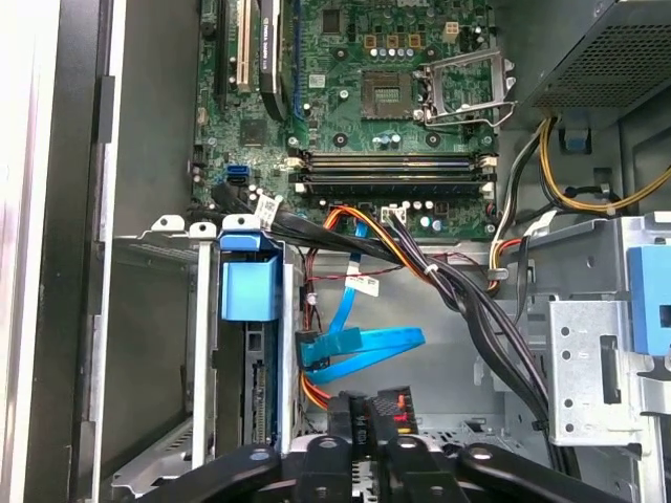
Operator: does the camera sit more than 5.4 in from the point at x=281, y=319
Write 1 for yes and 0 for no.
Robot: 1
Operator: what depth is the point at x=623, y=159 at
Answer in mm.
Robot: I'd say 337 mm.
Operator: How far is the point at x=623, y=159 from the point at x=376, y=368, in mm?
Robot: Around 264 mm.
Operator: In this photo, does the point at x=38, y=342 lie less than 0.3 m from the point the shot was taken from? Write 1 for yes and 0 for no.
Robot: 1
